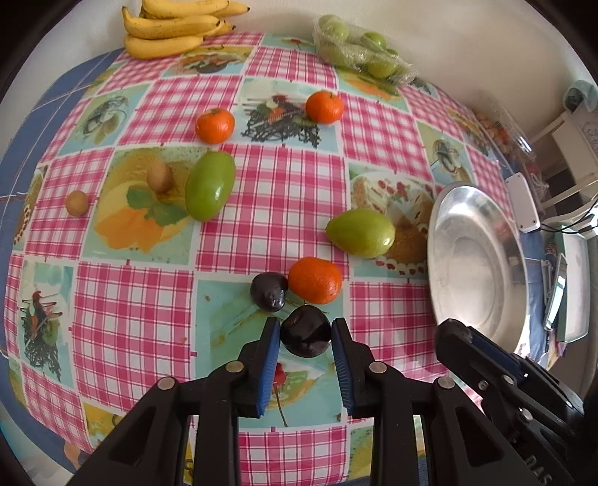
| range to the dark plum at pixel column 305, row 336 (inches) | 4.8 |
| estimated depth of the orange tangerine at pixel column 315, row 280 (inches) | 5.9 |
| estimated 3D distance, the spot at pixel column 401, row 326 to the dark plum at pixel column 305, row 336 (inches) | 4.4 |
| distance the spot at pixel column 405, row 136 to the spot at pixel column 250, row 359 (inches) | 12.2 |
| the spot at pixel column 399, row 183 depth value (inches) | 8.8 |
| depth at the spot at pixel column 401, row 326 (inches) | 7.4 |
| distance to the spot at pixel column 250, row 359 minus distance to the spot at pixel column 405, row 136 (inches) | -6.6 |
